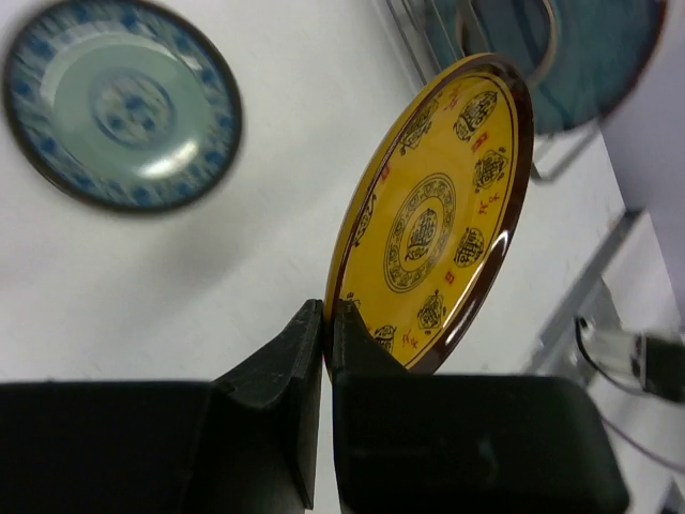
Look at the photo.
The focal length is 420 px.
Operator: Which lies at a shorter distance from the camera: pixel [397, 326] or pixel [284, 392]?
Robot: pixel [284, 392]
